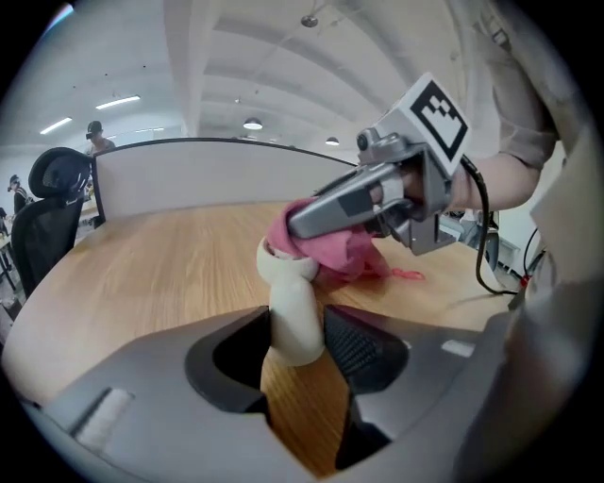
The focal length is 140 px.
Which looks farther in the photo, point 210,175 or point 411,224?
point 210,175

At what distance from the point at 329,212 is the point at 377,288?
0.136 m

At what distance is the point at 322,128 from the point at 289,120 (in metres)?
1.668

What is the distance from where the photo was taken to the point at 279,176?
60.8 centimetres

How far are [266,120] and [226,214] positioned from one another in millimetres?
6766

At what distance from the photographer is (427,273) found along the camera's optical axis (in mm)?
212

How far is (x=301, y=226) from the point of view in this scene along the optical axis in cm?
12.4

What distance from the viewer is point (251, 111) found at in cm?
415.4

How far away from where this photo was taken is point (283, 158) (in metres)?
0.583

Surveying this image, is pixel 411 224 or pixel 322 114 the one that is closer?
pixel 411 224

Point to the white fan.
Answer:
[293,320]

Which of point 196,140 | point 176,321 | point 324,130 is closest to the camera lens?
point 176,321

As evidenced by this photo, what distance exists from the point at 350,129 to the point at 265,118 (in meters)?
3.557

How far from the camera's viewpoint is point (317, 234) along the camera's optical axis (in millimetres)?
124

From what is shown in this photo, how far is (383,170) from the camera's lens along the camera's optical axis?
0.294 feet

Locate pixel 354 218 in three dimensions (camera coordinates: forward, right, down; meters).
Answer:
(0.108, 0.044, -0.016)

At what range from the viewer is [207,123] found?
423.8 centimetres

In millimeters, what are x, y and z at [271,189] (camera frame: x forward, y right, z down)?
(609, -120, -223)
